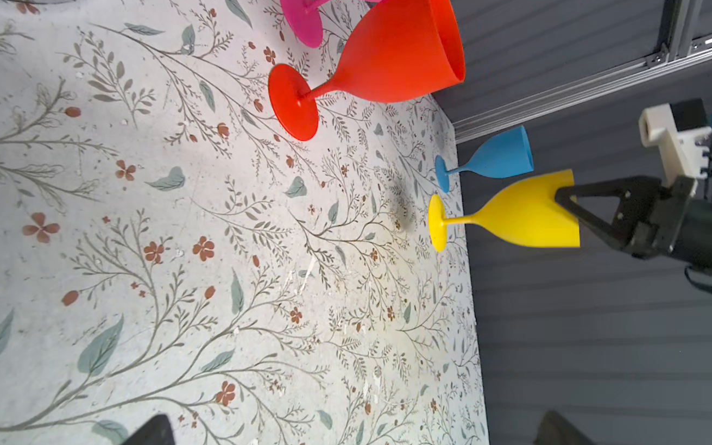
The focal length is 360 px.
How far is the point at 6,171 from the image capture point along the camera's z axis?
0.582 feet

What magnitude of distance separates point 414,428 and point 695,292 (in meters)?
0.578

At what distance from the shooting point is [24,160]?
184mm

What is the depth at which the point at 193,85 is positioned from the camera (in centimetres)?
27.9

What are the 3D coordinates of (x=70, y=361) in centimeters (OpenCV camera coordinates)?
(-14.6, 6.6, 18.5)

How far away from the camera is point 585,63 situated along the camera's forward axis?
0.785m

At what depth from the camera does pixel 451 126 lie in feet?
2.931

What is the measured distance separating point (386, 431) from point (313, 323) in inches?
6.65

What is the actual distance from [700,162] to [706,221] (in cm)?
5.8

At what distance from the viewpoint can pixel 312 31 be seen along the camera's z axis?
0.432m

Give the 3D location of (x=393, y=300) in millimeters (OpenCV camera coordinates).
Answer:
(50, 98, 487)

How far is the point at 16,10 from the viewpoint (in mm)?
194

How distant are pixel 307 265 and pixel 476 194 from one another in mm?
649

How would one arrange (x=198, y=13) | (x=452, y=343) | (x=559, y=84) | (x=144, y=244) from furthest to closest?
(x=559, y=84)
(x=452, y=343)
(x=198, y=13)
(x=144, y=244)

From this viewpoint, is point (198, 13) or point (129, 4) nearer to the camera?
point (129, 4)

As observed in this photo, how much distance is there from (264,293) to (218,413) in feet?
0.288

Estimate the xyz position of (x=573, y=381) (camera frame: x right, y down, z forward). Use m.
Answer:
(0.429, 0.294, 0.722)

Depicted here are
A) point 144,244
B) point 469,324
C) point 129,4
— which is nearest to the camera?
point 144,244

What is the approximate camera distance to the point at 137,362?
211 mm

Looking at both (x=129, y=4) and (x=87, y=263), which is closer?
(x=87, y=263)

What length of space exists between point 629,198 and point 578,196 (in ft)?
0.144

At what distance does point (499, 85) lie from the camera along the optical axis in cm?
84.4

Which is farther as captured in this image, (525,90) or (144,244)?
(525,90)
